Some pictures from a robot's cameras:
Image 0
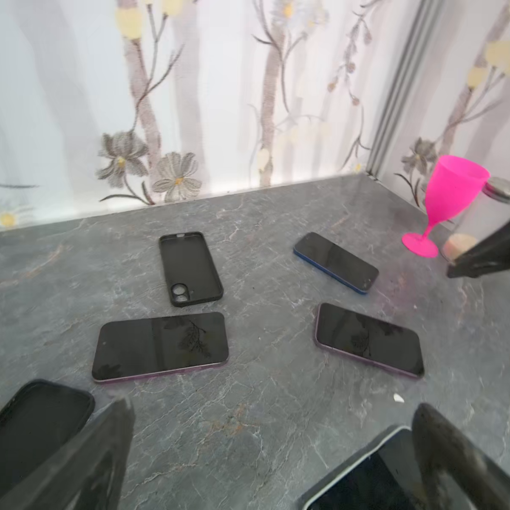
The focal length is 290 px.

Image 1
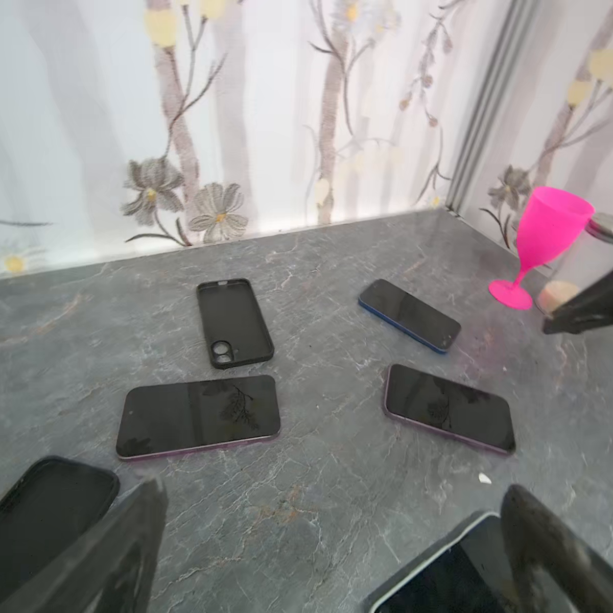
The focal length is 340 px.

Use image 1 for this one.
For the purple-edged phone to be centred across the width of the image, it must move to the left.
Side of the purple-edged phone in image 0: right.
